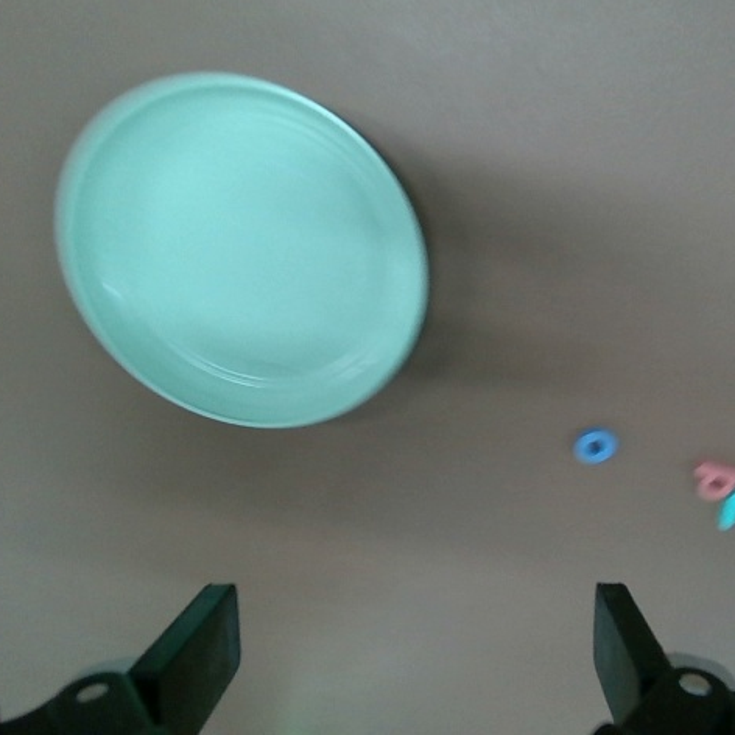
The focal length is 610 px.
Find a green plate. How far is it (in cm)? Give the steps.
Location: (242, 253)
Edges: (102, 112), (379, 388)
Size in the image = sqrt((379 - 102)**2 + (388 - 112)**2) = 391 px
Actual size ~ 20.9 cm
Distance = focal length * actual size / size in the image = 610 * 20.9 / 391 = 32.6 cm
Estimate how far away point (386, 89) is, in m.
0.315
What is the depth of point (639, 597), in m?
0.471
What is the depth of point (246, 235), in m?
0.344
